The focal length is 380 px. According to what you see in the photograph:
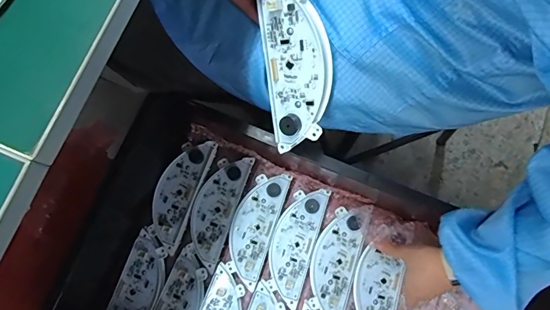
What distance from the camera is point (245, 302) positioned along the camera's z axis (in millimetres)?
576

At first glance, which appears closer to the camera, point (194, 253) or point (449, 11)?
point (449, 11)

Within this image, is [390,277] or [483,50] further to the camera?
[390,277]

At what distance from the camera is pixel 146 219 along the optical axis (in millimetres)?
598

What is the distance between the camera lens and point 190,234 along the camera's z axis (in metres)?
0.593

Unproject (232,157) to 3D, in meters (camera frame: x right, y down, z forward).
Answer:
(-0.068, 0.004, 0.612)

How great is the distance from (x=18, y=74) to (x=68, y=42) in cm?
3.0

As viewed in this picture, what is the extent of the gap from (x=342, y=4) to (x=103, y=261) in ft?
1.594

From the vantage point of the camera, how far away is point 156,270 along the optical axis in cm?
58.1

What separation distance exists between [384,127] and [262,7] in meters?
0.192

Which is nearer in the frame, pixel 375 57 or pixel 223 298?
pixel 375 57

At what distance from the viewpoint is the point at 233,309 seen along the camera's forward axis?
1.856 feet

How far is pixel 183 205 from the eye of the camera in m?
0.594

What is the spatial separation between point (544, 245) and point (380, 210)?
9.32 inches

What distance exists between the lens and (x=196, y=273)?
0.576 metres

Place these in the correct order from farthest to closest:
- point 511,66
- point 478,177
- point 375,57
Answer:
point 478,177 > point 375,57 > point 511,66

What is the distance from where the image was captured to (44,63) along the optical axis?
19.7 cm

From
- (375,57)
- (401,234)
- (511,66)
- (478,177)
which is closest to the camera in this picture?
(511,66)

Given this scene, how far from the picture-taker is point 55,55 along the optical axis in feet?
0.647

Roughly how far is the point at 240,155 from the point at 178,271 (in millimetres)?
198

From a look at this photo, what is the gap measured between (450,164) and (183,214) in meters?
0.687

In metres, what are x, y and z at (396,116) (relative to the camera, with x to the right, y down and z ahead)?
(0.134, -0.042, 0.421)

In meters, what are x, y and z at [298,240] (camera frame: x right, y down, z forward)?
(0.036, 0.129, 0.581)
